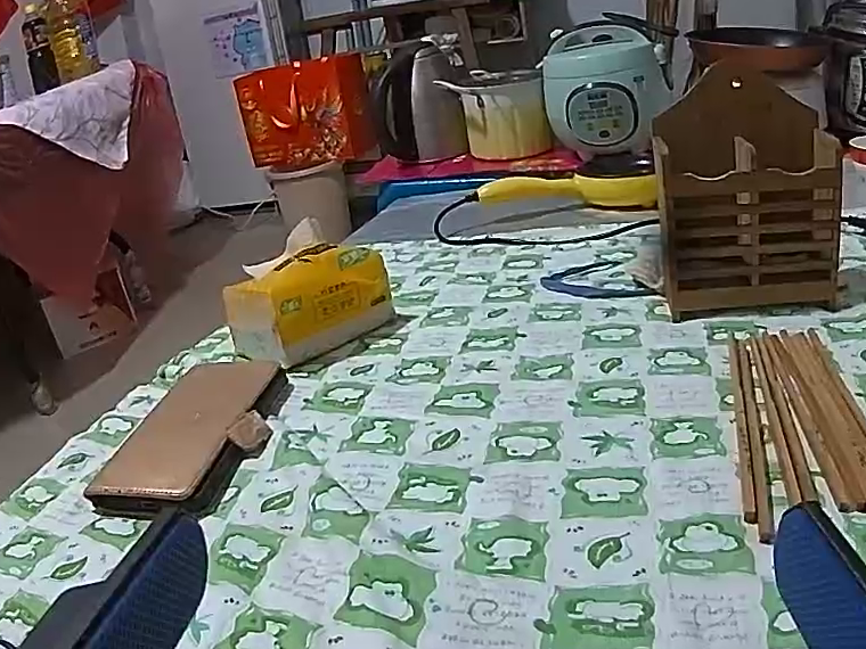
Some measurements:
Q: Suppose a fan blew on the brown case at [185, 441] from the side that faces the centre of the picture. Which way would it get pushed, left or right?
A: left
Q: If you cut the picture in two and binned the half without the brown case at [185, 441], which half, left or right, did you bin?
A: right
